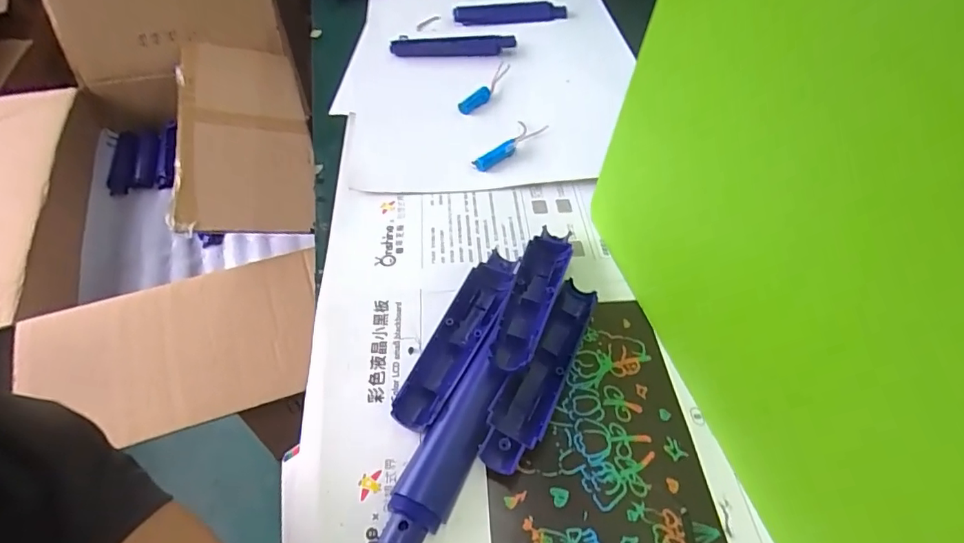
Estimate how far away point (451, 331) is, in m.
0.40
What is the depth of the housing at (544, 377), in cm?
38.3
